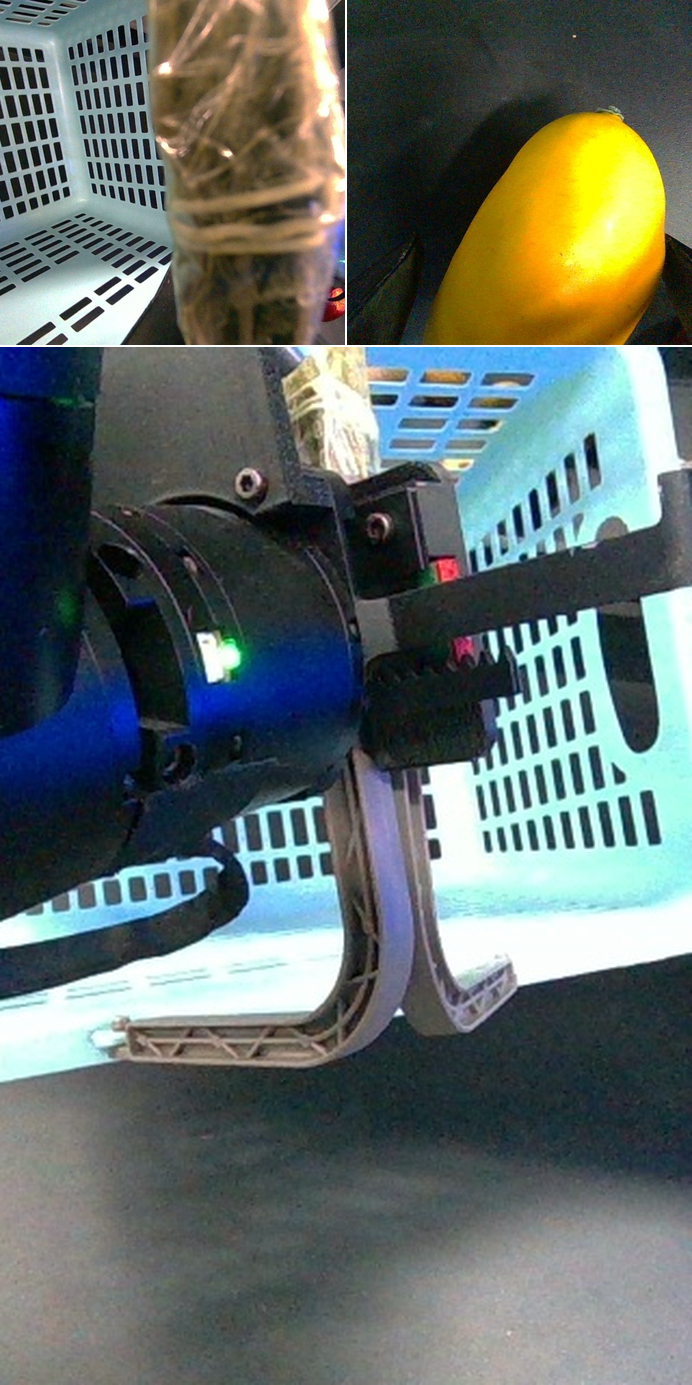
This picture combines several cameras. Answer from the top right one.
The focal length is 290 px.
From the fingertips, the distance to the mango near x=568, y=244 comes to 3cm.
